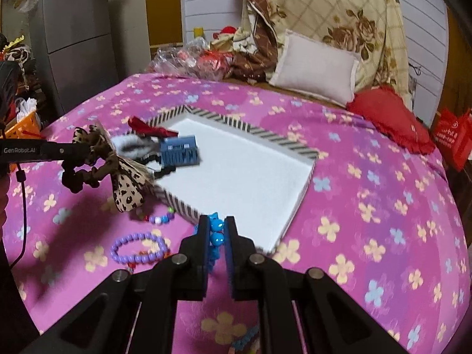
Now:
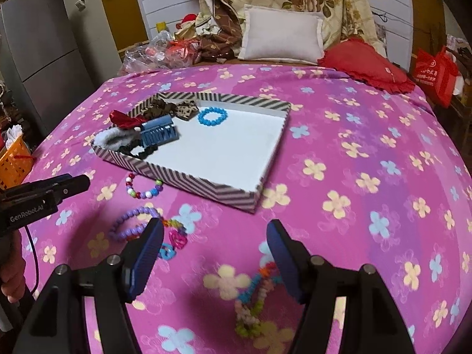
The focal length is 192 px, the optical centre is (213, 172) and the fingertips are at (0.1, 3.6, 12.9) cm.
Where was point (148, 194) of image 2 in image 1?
[158, 220]
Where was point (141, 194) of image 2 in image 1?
[150, 218]
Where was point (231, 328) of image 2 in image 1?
out of view
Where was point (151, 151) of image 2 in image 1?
[168, 172]
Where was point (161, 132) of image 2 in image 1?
[182, 153]
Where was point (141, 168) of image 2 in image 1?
[154, 188]
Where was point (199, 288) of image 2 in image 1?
[196, 329]
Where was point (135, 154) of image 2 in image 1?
[150, 171]
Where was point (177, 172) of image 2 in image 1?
[189, 208]
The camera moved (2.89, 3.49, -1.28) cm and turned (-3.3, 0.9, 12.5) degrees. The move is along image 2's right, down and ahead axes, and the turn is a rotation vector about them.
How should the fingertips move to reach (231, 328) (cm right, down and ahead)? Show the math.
In image 1: out of view, so can't triangulate
Depth by eye: about 13.6 cm
Right of the camera: about 1.8 cm
Down from the camera: about 14.8 cm
Offset = (right, down, depth) - fingertips = (1.8, 14.8, 13.6) - (0.1, 3.6, 12.9) = (1.7, 11.2, 0.7) cm
Is that point where the fingertips would close? no
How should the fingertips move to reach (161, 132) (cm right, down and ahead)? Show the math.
In image 1: (182, 153)
Lens distortion: too large to triangulate
Depth by eye: about 32.8 cm
Right of the camera: about -9.2 cm
Down from the camera: about -7.1 cm
Offset = (right, down, depth) - fingertips = (-9.2, -7.1, 32.8) - (0.1, 3.6, 12.9) = (-9.3, -10.7, 19.9) cm
Is that point where the fingertips would close? no
